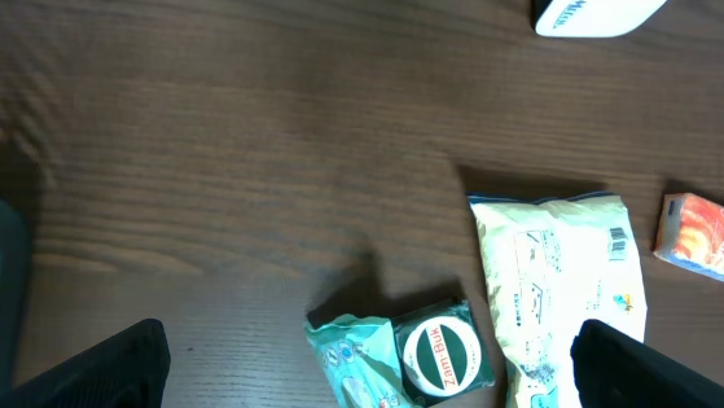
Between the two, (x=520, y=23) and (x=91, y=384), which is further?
(x=520, y=23)

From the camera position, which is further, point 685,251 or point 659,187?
point 659,187

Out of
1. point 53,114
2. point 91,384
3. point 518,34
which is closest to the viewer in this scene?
point 91,384

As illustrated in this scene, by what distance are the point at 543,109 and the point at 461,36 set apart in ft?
0.293

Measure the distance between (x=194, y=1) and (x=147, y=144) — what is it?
0.116 meters

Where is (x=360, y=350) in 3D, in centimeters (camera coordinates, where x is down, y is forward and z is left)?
(9.1, 26.3, 0.1)

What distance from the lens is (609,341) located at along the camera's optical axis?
8.0 centimetres

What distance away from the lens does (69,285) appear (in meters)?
0.300

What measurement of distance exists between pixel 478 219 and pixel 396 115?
4.12 inches

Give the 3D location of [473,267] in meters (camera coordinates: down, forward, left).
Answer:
(0.049, 0.327, -0.087)

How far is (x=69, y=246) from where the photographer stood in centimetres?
30.1

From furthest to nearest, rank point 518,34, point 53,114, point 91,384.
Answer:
1. point 518,34
2. point 53,114
3. point 91,384

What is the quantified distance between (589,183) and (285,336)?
10.62 inches

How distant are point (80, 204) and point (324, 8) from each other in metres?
0.233

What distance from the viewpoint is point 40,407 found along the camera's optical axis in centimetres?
6.5

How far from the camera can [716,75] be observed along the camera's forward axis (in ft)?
1.169

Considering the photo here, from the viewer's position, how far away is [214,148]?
12.39 inches

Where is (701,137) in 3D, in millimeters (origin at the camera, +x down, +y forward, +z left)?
(-57, 351, -291)

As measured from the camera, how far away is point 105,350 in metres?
0.080

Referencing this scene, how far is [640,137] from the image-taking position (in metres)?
0.346

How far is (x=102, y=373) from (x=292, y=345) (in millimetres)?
244

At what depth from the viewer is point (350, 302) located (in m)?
0.317

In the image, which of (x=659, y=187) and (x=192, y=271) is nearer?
(x=192, y=271)
